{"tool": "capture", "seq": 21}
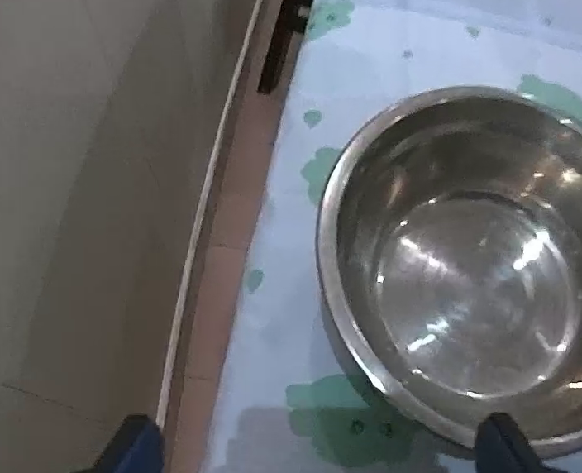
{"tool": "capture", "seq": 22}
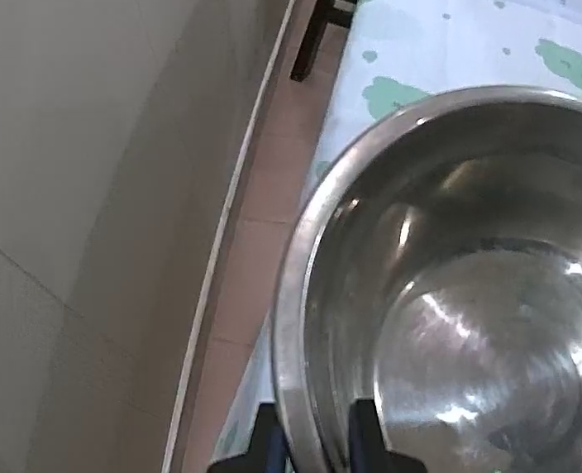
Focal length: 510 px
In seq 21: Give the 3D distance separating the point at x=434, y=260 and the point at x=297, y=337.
About 3.3 in apart.

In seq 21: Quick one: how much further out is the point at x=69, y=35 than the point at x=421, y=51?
The point at x=69, y=35 is farther by 5.6 in.

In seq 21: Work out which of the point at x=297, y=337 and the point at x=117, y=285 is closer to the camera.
The point at x=297, y=337 is the nearer one.

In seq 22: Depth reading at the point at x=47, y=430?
Its depth is about 18.2 in.

